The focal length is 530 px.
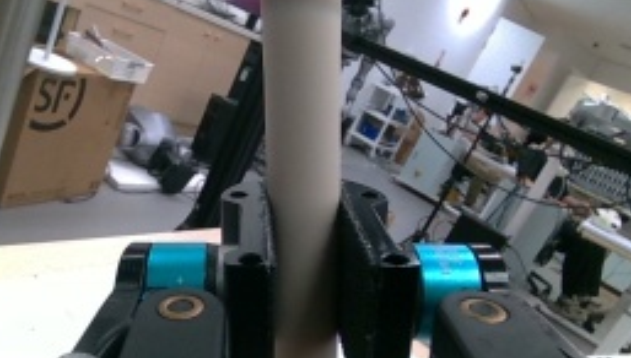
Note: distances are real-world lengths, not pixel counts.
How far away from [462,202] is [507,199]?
695 millimetres

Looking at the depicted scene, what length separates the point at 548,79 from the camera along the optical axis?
564.8 cm

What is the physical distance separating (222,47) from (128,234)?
1.817m

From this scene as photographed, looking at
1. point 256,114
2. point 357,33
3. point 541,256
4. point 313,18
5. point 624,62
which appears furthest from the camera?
point 624,62

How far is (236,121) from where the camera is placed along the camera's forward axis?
159.5cm

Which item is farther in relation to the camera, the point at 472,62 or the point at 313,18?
the point at 472,62

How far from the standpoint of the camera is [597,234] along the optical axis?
2.890 metres

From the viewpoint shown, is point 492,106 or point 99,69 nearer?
point 492,106

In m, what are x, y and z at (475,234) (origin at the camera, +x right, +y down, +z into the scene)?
(0.878, 0.313, 3.098)

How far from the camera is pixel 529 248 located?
11.495 ft

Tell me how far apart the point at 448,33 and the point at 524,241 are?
9.624 feet

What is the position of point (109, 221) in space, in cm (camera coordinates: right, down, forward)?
(-81.8, 17.0, 202.5)

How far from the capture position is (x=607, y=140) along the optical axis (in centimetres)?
111.3

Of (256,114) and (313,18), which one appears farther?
(256,114)

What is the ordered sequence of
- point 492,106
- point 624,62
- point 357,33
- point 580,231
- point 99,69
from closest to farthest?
point 492,106 → point 357,33 → point 99,69 → point 580,231 → point 624,62

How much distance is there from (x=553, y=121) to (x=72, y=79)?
4.718ft

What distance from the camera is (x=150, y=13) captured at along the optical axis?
9.752 ft

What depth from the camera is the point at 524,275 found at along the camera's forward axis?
353.3 cm

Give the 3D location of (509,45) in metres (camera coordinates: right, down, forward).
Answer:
(1.874, -1.305, 5.554)

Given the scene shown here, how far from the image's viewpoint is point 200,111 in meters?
3.582

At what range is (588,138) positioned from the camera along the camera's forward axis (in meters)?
1.126

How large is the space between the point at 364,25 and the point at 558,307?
2.944m

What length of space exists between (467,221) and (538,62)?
10.454 feet
